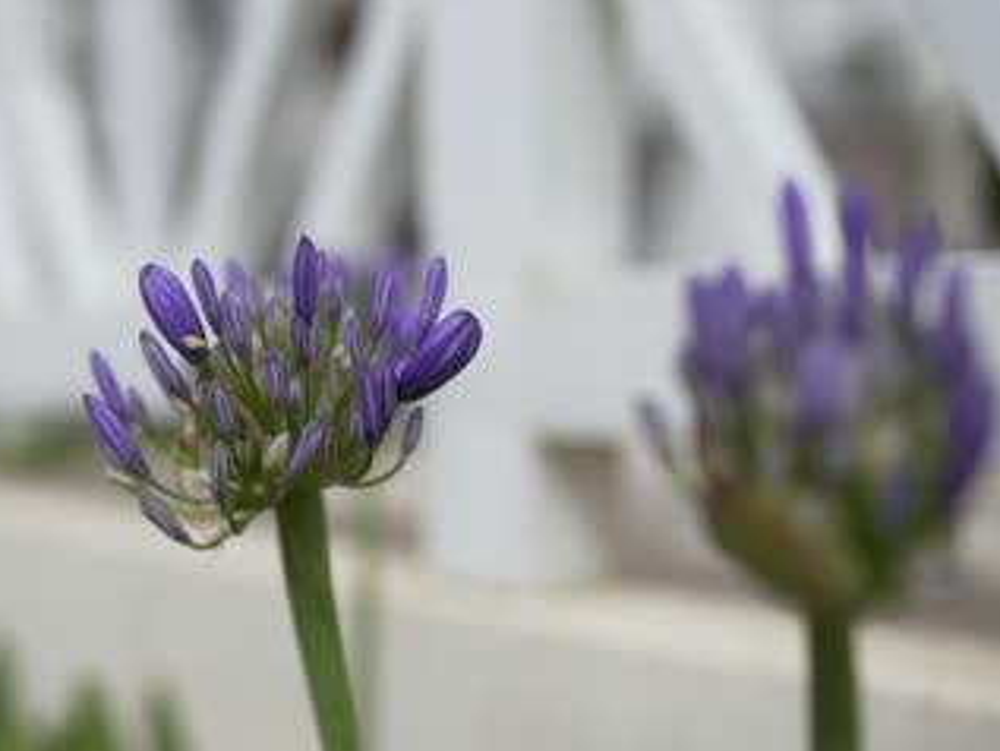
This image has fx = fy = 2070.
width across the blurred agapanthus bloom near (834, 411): 7 centimeters
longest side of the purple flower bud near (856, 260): 3 centimeters
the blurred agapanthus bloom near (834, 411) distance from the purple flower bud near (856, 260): 3 centimeters
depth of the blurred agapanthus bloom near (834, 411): 40 centimeters
